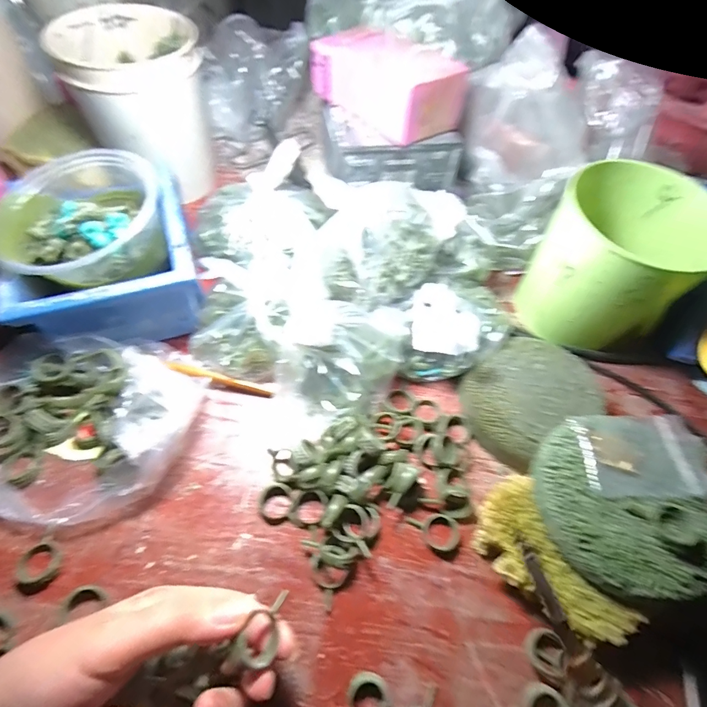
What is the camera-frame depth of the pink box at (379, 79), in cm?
35.5
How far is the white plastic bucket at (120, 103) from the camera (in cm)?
38.4
